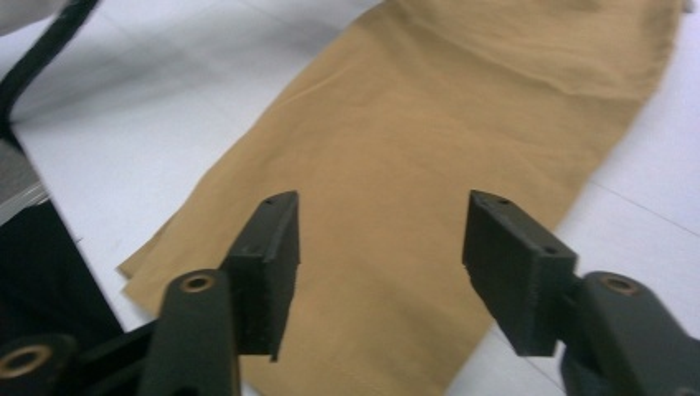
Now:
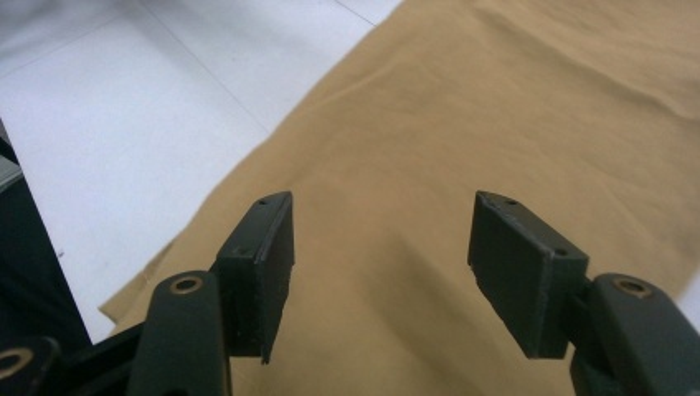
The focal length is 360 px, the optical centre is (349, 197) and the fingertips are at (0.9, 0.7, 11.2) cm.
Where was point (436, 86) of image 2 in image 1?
[380, 84]
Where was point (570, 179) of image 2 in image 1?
[488, 145]
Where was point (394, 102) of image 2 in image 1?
[347, 97]
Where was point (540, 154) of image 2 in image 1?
[465, 129]
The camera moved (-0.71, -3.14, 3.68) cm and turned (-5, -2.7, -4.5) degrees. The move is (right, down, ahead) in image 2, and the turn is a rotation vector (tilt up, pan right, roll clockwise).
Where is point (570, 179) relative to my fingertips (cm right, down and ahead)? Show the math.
In image 1: (488, 145)
Lens distortion: small
Without the rotation = (488, 145) rotated by (5, 2.7, 4.5) degrees = (515, 123)
Parallax in y = 123 - 179 = -56 px
Pixels from centre = 123 - 197 = -74 px
Depth = (focal length * move down - pixels from centre * move ahead) / parallax = (360 * (-3.14) - (-74) * 3.68) / (-56) = (-1130.4 - (-272.32)) / (-56) = -858.08 / (-56) = 15.3 cm
Right of the camera = (x - centre x) * depth / focal length = (570 - 349) * 15.3 / 360 = 9.4 cm
Down from the camera = (y - centre y) * depth / focal length = (179 - 197) * 15.3 / 360 = -0.8 cm
From the fingertips = (right, down, depth) - fingertips = (9.4, -0.8, 15.3) - (0.9, 0.7, 11.2) = (8.5, -1.5, 4.1) cm
Is that point where the fingertips would close? no
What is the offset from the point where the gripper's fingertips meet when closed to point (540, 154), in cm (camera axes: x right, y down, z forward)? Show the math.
In image 1: (465, 129)
Lens distortion: small
Without the rotation = (465, 129) rotated by (5, 2.7, 4.5) degrees = (493, 105)
Parallax in y = 105 - 154 = -49 px
Pixels from centre = 105 - 197 = -92 px
Depth = (focal length * move down - pixels from centre * move ahead) / parallax = (360 * (-3.14) - (-92) * 3.68) / (-49) = (-1130.4 - (-338.56)) / (-49) = -791.84 / (-49) = 16.2 cm
Right of the camera = (x - centre x) * depth / focal length = (540 - 349) * 16.2 / 360 = 8.6 cm
Down from the camera = (y - centre y) * depth / focal length = (154 - 197) * 16.2 / 360 = -1.9 cm
From the fingertips = (right, down, depth) - fingertips = (8.6, -1.9, 16.2) - (0.9, 0.7, 11.2) = (7.7, -2.6, 5.0) cm
Is that point where the fingertips would close? no
